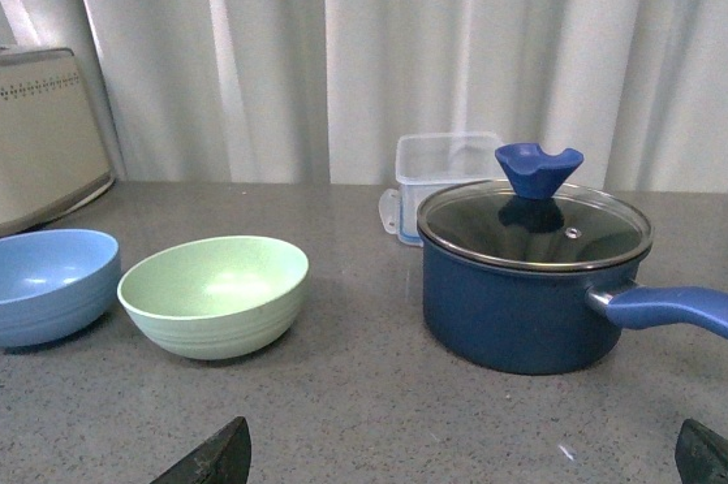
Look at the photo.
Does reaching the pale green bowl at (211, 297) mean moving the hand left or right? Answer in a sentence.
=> Relative to the end effector, the pale green bowl at (211, 297) falls on the left.
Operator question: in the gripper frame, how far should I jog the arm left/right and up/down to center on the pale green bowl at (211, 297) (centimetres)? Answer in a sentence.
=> Move the gripper 17.4 centimetres to the left and 13.2 centimetres down.
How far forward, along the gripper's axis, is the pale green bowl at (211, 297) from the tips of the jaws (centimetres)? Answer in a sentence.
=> The fingertips would draw level with the pale green bowl at (211, 297) after a forward move of 30.3 centimetres.
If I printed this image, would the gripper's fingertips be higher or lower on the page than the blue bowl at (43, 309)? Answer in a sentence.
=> In the image, the gripper's fingertips appear lower than the blue bowl at (43, 309).
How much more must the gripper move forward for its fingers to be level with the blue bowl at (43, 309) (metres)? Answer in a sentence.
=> Only counting the approach direction, the blue bowl at (43, 309) is forward of the fingertip plane by 0.237 metres.
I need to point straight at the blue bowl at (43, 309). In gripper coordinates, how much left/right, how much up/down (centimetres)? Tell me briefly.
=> It's 26.6 centimetres to the left and 10.6 centimetres down.
